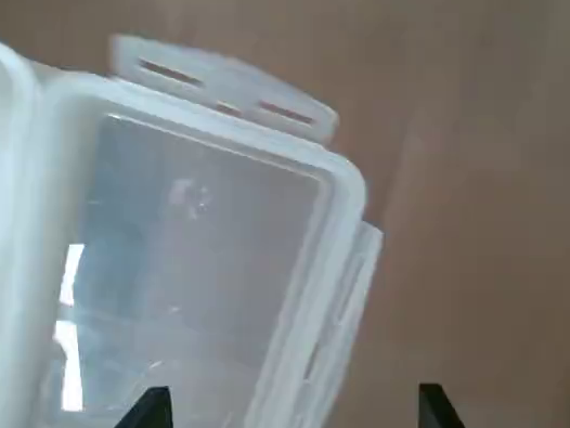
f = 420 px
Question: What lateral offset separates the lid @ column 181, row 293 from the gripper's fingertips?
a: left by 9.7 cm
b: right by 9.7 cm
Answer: a

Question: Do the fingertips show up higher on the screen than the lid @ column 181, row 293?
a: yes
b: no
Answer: b

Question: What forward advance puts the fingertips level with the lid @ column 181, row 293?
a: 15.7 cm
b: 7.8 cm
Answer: a

